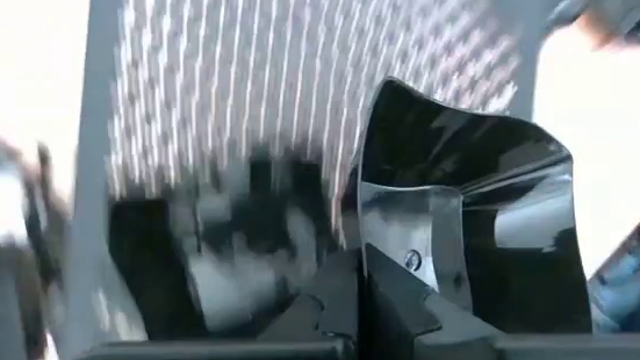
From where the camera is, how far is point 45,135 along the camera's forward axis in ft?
1.007

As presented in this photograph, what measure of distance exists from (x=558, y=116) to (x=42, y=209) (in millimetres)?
499

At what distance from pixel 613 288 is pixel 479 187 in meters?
0.386

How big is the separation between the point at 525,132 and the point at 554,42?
1.089 ft

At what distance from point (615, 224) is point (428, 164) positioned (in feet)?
1.294

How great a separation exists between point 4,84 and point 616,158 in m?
0.596

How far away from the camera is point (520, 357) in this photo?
34 mm

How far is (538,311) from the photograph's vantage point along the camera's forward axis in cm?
13.4

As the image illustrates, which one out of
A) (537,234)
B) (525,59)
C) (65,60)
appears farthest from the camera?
(525,59)

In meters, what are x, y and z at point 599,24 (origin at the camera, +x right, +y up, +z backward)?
(0.300, 0.166, -0.408)

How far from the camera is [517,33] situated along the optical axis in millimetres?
387

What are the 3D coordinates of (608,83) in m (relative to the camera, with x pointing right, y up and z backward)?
(0.313, 0.105, -0.412)

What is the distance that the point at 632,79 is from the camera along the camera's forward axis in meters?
0.419

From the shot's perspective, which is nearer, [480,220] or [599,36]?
[480,220]

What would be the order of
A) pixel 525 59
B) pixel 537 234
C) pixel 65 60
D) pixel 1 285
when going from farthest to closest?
pixel 525 59, pixel 65 60, pixel 1 285, pixel 537 234

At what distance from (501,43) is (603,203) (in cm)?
20.9

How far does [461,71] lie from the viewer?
1.213 ft

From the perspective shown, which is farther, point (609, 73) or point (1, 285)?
point (609, 73)

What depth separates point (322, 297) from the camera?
71 millimetres

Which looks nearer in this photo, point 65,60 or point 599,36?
point 65,60

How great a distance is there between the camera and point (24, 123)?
304mm

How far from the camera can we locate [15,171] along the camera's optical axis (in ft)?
0.991

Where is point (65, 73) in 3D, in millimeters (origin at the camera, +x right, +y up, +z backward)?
(-212, 88, -310)
